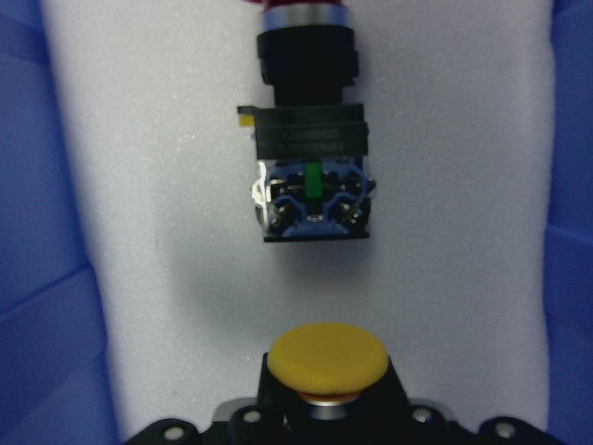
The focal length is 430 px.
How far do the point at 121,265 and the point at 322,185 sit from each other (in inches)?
3.36

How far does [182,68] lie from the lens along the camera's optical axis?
0.148 m

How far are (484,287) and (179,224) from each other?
11.6 centimetres

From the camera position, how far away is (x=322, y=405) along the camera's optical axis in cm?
11.2

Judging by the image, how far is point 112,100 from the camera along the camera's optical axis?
0.150 metres

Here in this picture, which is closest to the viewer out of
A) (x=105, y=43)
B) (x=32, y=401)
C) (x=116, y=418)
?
(x=32, y=401)

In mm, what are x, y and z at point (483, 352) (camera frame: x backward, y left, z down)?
(-166, -71, 50)

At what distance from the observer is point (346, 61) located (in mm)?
122

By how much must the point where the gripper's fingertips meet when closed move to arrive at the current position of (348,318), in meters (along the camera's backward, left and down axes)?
(-0.004, -0.007, -0.021)

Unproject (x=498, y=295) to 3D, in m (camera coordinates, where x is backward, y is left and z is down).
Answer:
(-0.162, -0.075, 0.027)

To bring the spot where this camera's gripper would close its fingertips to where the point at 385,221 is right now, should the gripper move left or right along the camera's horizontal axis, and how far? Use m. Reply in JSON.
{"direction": "right", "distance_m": 0.019}

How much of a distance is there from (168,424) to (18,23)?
0.128 m

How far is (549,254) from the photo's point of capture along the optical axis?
154 millimetres

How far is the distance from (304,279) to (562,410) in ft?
0.349

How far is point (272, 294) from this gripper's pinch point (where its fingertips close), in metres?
0.038

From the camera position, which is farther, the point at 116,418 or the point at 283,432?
the point at 116,418

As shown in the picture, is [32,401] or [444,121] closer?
[32,401]

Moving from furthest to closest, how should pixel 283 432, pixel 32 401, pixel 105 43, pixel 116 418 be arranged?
pixel 116 418
pixel 105 43
pixel 32 401
pixel 283 432

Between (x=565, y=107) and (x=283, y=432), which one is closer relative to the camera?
(x=283, y=432)

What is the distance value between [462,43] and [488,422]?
0.118 meters

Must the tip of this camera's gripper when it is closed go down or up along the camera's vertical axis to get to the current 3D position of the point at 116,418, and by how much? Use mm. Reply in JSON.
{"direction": "down", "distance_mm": 20}

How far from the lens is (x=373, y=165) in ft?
0.506

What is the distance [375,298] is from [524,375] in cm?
6.7

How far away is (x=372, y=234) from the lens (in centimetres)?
15.9

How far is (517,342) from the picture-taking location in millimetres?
165

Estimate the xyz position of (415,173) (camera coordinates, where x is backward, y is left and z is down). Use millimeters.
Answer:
(-154, -42, -18)

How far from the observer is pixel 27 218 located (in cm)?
13.1
